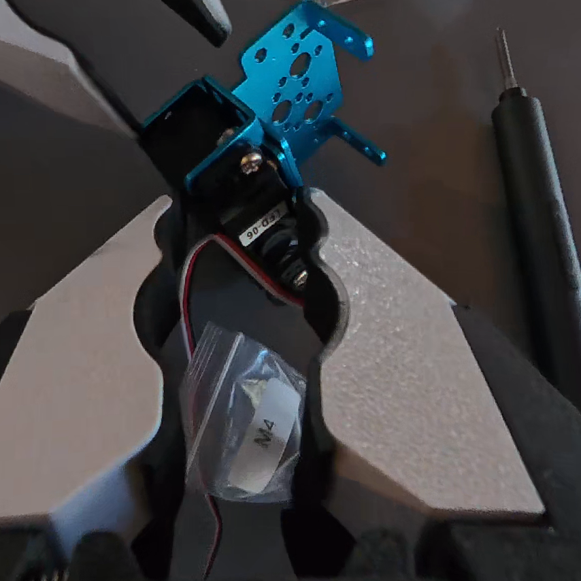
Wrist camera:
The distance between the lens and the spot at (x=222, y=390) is fifteen centimetres.
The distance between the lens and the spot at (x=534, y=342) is eighteen centimetres.
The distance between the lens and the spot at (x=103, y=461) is seven centimetres.
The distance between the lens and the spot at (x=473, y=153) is twenty centimetres.
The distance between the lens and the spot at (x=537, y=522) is seven centimetres.
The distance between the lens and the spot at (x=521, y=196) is nineteen centimetres.
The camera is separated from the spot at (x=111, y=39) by twenty centimetres.
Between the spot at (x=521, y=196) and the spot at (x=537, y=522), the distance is fourteen centimetres.
